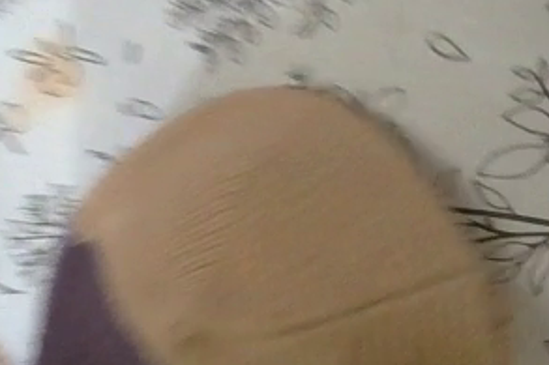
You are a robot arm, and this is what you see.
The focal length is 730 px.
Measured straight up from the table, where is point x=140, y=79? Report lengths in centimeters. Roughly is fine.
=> 0
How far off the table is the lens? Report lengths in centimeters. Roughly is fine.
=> 10
